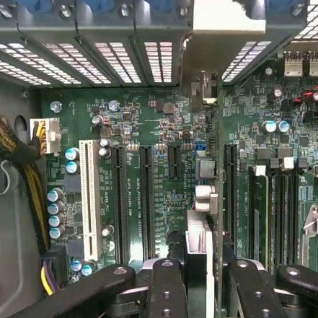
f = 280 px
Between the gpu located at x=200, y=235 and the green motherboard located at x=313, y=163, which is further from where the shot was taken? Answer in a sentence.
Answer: The green motherboard sits farther back.
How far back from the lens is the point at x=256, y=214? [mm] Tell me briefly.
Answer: Maybe 196 mm.
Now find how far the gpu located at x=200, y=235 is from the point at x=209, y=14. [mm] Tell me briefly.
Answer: About 87 mm apart.
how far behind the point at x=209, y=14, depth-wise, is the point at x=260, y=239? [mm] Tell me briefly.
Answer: About 115 mm.
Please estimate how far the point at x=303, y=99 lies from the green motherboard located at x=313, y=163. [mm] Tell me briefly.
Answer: Around 48 mm, point to point.
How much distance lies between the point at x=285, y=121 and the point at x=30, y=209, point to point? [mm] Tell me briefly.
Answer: Just about 195 mm.
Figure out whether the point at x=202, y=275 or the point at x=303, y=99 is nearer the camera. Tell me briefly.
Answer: Should be the point at x=202, y=275.
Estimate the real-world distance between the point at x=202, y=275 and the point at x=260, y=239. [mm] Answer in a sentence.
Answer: They're about 111 mm apart.
